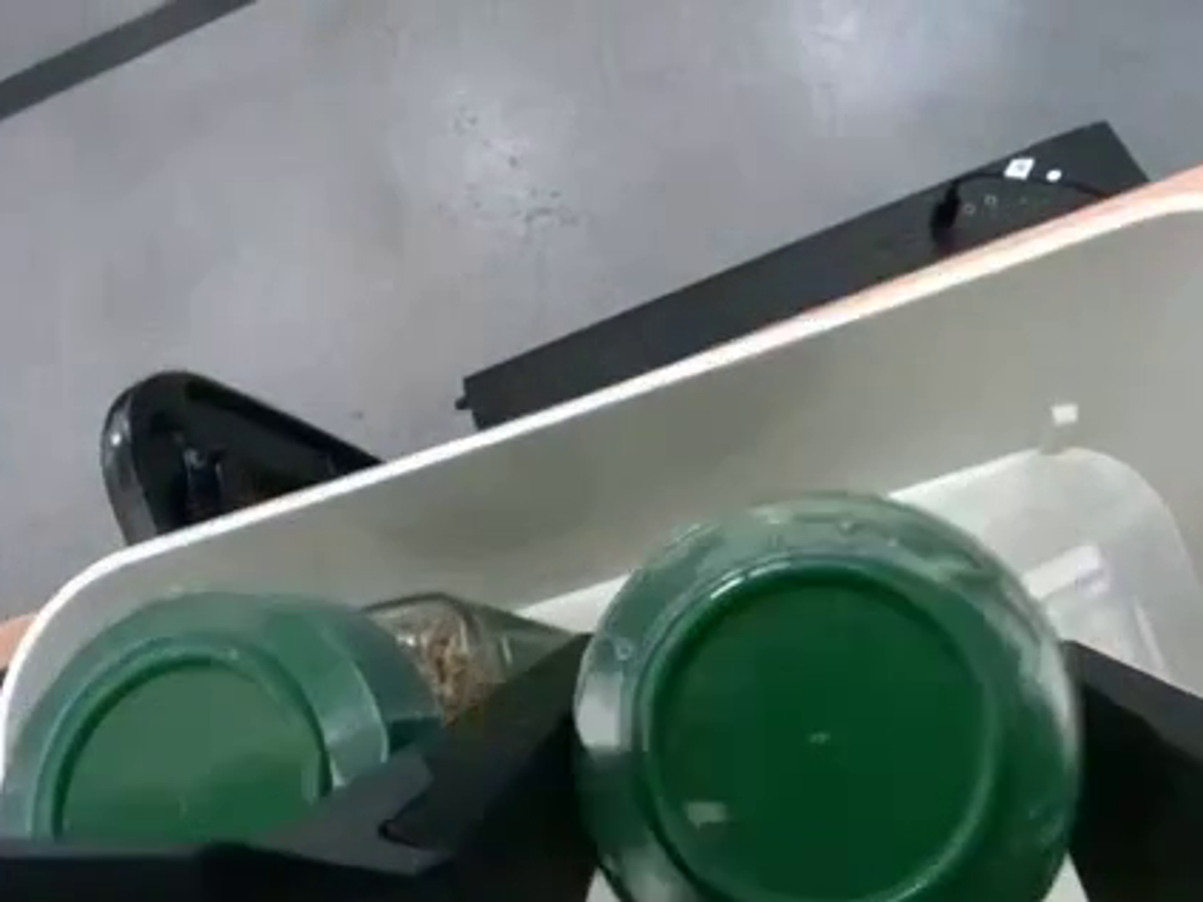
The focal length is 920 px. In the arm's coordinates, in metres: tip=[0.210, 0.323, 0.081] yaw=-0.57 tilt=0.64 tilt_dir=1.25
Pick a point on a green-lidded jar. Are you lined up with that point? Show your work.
Green-lidded jar: pixel (826, 746)
Going straight down, the gripper lands at: (804, 681)
Gap right in the image ≈ 0.005 m
Gap up in the image ≈ -0.009 m
Image right, in the arm's axes = (cos(yaw), sin(yaw)) = (cos(-0.57), sin(-0.57)) = (0.842, -0.540)
Image up, in the arm's axes = (-sin(yaw), cos(yaw)) = (0.540, 0.842)
Move = gap right · image right + gap up · image up = 0.005 · (0.842, -0.540) + (-0.009) · (0.540, 0.842) = (-0.001, -0.010) m
Goal = tip + move = (0.210, 0.323) + (-0.001, -0.010) = (0.209, 0.313) m
Distance to move = √((-0.001)² + (-0.010)²) = 0.010 m
Lined up (within 0.02 m)? 0.010 < 0.02, so yes
